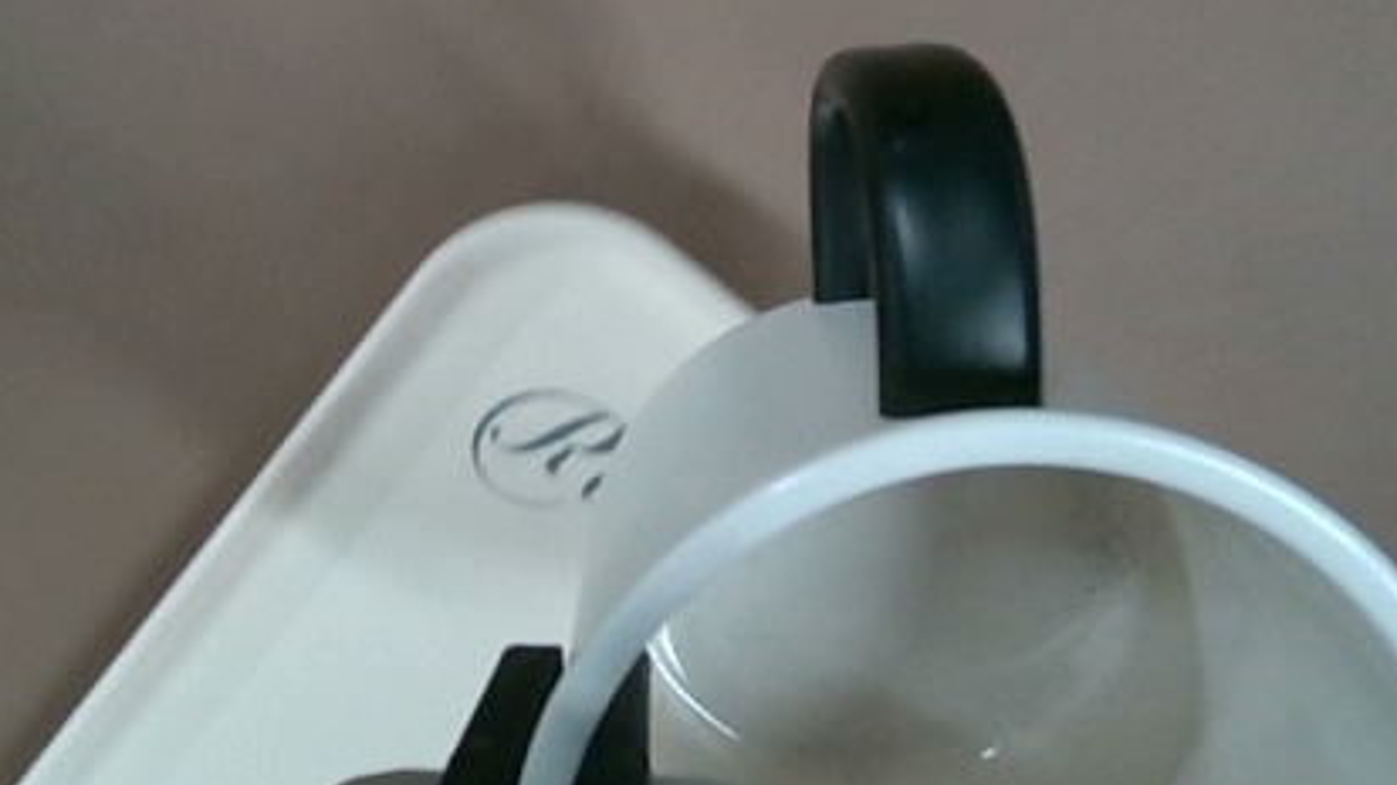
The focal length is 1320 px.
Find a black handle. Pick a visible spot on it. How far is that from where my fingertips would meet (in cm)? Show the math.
Where the fingertips would meet: at (564, 770), depth ≈ 16.4 cm
Black handle: at (925, 221), depth ≈ 12.7 cm
Forward = object depth - fingertip depth = 12.7 - 16.4 = -3.7 cm
Right of the fingertips ≈ 3.7 cm
Down from the fingertips ≈ -6.7 cm
Straight-line distance = sqrt(forward^2 + right^2 + down^2) = sqrt((-3.7)^2 + 3.7^2 + (-6.7)^2) = 8.5 cm
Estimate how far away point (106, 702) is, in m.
0.259
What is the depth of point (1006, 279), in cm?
12.7
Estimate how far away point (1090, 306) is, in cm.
27.0
